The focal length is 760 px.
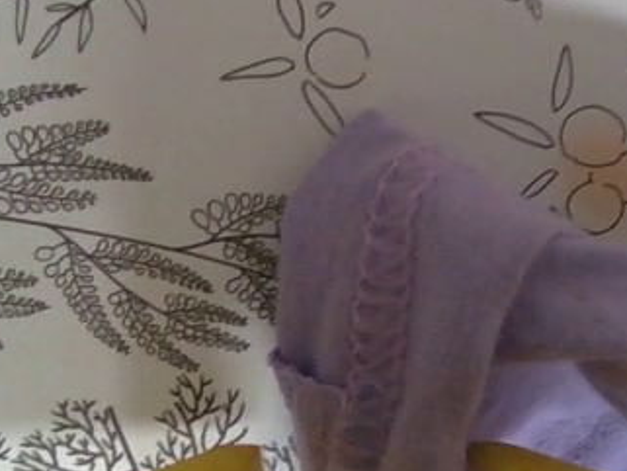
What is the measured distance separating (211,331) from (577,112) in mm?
58

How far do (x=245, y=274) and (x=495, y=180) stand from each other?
3.6 cm

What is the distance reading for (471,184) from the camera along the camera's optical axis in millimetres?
90

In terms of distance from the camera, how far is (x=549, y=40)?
0.10 metres

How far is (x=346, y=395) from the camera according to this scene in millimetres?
91

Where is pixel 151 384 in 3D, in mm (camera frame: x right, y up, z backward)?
(-22, -20, -104)

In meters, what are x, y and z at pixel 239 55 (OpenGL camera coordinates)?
(-0.010, 0.023, -0.098)

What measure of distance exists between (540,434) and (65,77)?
0.08 m

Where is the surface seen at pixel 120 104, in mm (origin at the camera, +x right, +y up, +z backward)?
(-25, 17, -98)

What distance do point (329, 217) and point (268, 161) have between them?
12mm

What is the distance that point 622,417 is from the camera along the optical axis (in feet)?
0.33

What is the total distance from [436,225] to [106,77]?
0.05 metres

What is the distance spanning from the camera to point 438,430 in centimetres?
8.6

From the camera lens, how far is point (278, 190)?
10.1 centimetres

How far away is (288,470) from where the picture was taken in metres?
0.11

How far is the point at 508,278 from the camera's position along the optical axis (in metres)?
0.08

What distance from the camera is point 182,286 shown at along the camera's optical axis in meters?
0.10

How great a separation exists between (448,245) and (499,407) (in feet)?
0.08
